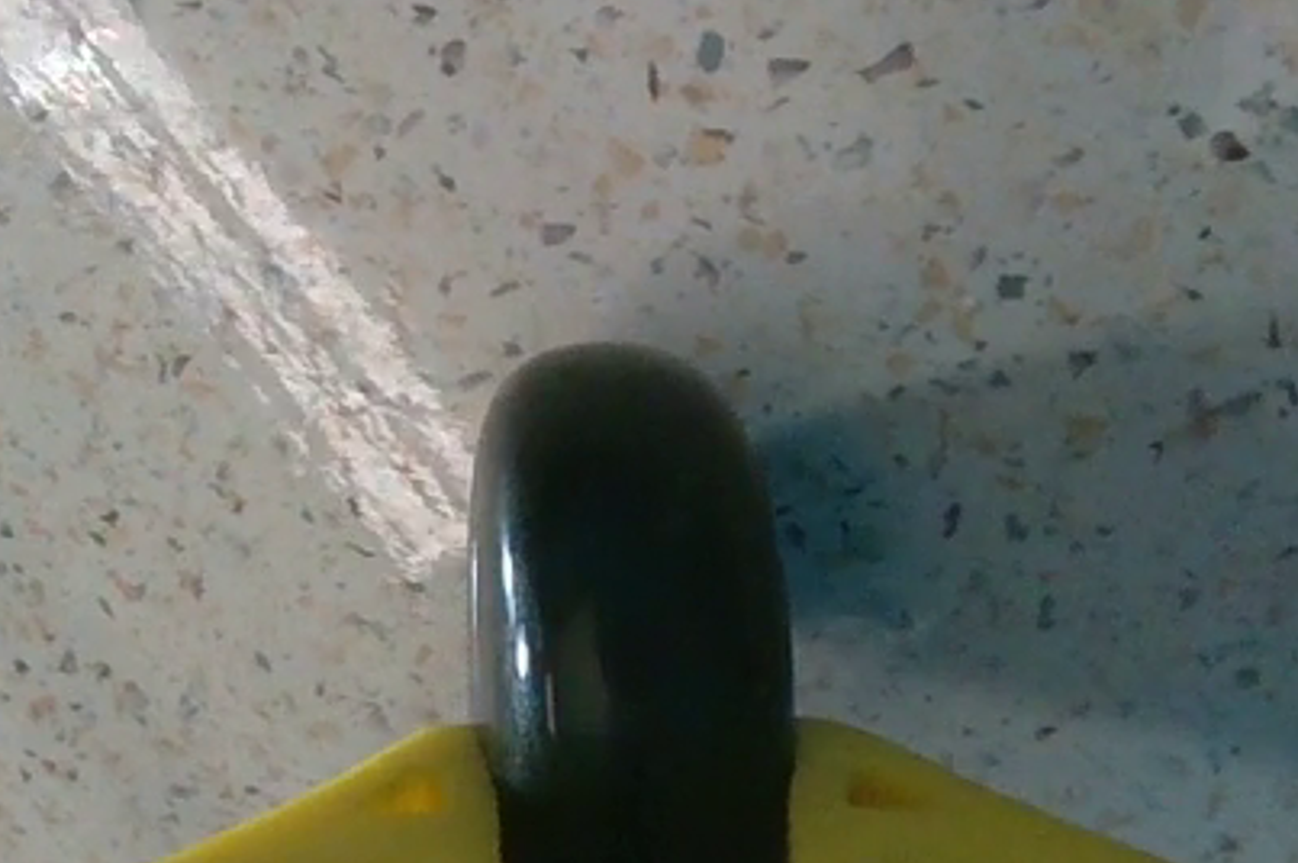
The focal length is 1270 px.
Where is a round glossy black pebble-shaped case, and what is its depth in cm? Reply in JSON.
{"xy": [629, 639], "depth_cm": 7.8}
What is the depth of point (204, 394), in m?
0.14
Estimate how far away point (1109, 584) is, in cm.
11.3
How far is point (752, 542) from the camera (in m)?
0.08
